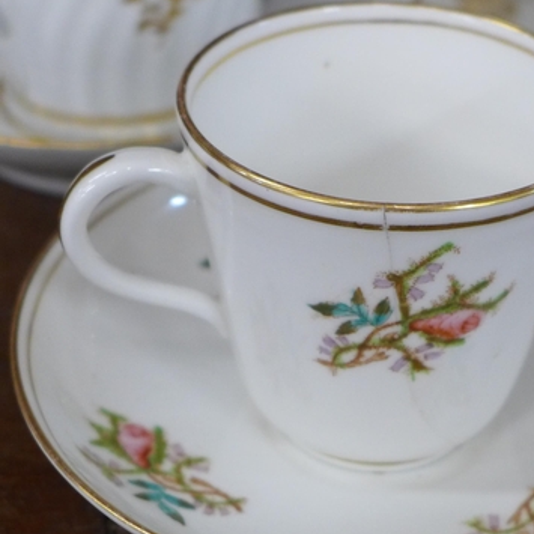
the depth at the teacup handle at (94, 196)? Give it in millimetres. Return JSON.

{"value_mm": 255}

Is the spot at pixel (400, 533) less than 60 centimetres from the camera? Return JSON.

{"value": true}

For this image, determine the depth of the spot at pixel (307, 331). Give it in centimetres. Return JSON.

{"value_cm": 25.2}

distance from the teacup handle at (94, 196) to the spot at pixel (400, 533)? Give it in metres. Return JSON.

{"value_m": 0.086}

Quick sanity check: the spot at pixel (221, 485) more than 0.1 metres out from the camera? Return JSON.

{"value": true}

